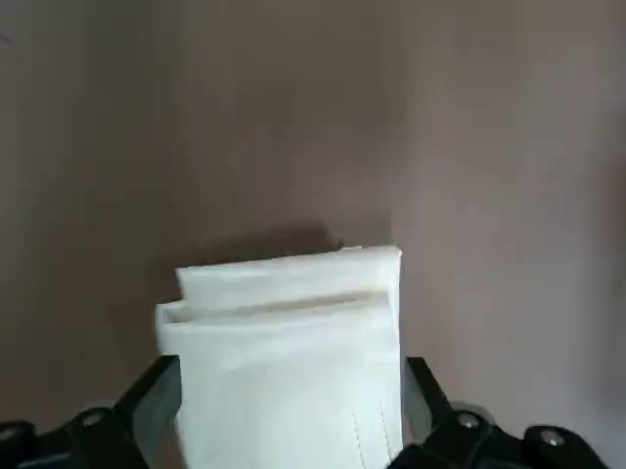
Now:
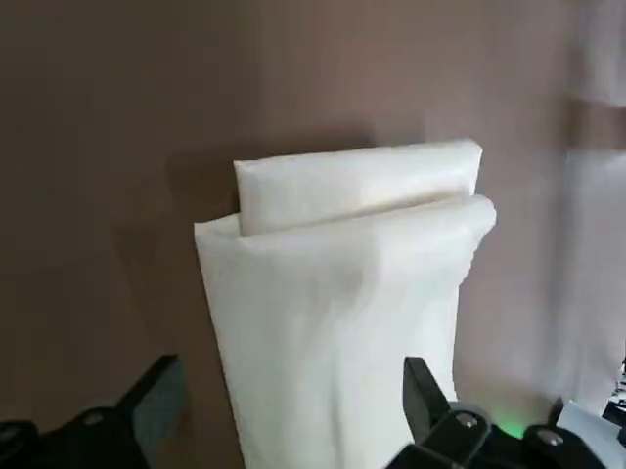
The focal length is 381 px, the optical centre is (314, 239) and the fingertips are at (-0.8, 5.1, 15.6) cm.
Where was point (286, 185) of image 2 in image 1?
[214, 285]
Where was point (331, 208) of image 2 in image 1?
[249, 302]
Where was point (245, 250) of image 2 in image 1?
[170, 332]
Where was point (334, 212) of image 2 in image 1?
[252, 304]
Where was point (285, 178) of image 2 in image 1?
[213, 280]
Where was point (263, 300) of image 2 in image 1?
[188, 363]
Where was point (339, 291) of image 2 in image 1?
[245, 364]
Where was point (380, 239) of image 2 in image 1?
[282, 331]
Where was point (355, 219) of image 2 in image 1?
[262, 314]
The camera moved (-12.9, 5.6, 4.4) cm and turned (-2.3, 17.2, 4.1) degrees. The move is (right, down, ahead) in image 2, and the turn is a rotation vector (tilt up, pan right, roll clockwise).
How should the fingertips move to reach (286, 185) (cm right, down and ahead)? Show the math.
Match in image 1: (214, 285)
Lens distortion: small
Corrected for the turn = (214, 285) rotated by (2.3, -17.2, -4.1) degrees = (81, 287)
Disparity in x = 81 − 286 = -205 px
Pixels from centre = 81 − 314 = -233 px
Depth = (focal length × move right − pixels from centre × move ahead) / disparity = (381 × (-12.9) − (-233) × 4.4) / (-205) = (-4914.9 − (-1025.2)) / (-205) = -3889.7 / (-205) = 19.0 cm
Right of the camera = (x − centre x) × depth / focal length = (286 − 314) × 19.0 / 381 = -1.4 cm
Down from the camera = (y − centre y) × depth / focal length = (185 − 239) × 19.0 / 381 = -2.7 cm
Offset = (right, down, depth) − fingertips = (-1.4, -2.7, 19.0) − (-0.8, 5.1, 15.6) = (-0.6, -7.8, 3.4) cm
Between the fingers? no
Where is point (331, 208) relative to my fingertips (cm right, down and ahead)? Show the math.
Match in image 1: (249, 302)
Lens distortion: small
Corrected for the turn = (249, 302) rotated by (2.3, -17.2, -4.1) degrees = (127, 301)
Disparity in x = 127 − 331 = -204 px
Pixels from centre = 127 − 314 = -187 px
Depth = (focal length × move right − pixels from centre × move ahead) / disparity = (381 × (-12.9) − (-187) × 4.4) / (-204) = (-4914.9 − (-822.8)) / (-204) = -4092.1 / (-204) = 20.1 cm
Right of the camera = (x − centre x) × depth / focal length = (331 − 314) × 20.1 / 381 = 0.9 cm
Down from the camera = (y − centre y) × depth / focal length = (208 − 239) × 20.1 / 381 = -1.6 cm
Offset = (right, down, depth) − fingertips = (0.9, -1.6, 20.1) − (-0.8, 5.1, 15.6) = (1.7, -6.7, 4.5) cm
Between the fingers? no
